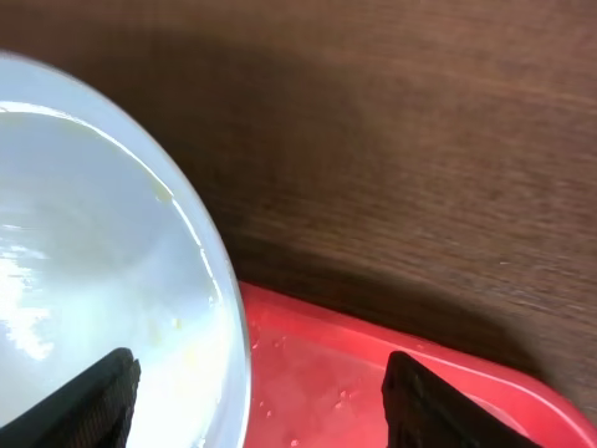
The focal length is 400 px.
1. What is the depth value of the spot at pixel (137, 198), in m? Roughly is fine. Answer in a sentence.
The distance from the camera to the spot at pixel (137, 198) is 0.13 m.
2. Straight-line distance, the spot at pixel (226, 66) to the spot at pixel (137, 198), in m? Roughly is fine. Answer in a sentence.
The Euclidean distance from the spot at pixel (226, 66) to the spot at pixel (137, 198) measures 0.07 m.
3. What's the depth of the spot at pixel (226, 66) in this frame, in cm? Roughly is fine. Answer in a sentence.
From the viewpoint of this photo, the spot at pixel (226, 66) is 16 cm away.
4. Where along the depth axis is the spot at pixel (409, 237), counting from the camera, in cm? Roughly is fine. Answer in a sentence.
The spot at pixel (409, 237) lies at roughly 15 cm from the camera.
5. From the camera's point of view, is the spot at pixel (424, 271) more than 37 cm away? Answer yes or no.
No
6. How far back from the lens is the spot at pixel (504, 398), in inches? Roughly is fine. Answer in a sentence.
From the lens, the spot at pixel (504, 398) is about 5 in away.
